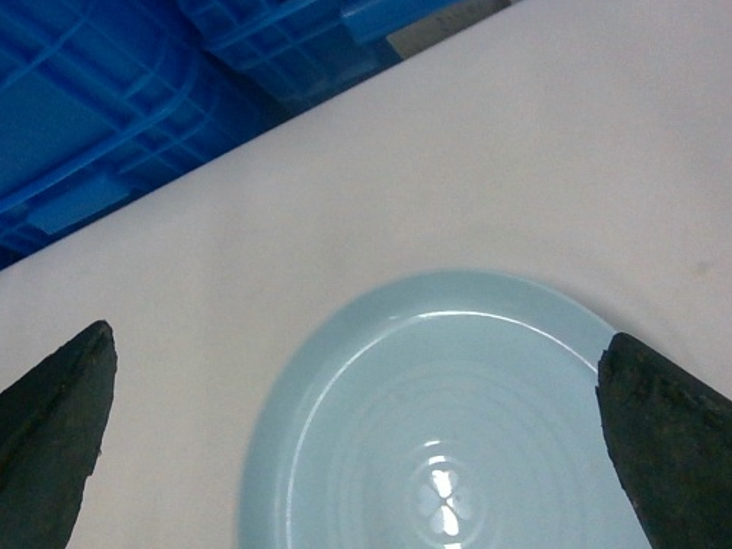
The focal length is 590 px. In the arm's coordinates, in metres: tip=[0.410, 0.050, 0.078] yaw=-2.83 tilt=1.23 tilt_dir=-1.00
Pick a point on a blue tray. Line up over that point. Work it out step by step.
Blue tray: at (454, 417)
Where the gripper would land: (585, 489)
Error right in the image ≈ -0.044 m
Error up in the image ≈ 0.031 m
Image right, in the arm's axes = (cos(yaw), sin(yaw)) = (cos(-2.83), sin(-2.83)) = (-0.952, -0.307)
Image up, in the arm's axes = (-sin(yaw), cos(yaw)) = (0.307, -0.952)
Move = error right × image right + error up × image up = -0.044 × (-0.952, -0.307) + 0.031 × (0.307, -0.952) = (0.051, -0.016) m
Target = tip + move = (0.410, 0.050) + (0.051, -0.016) = (0.461, 0.034) m
Distance to move = √(0.051² + (-0.016)²) = 0.053 m
Lined up before moving (within 0.02 m)? 0.053 ≥ 0.02, so no
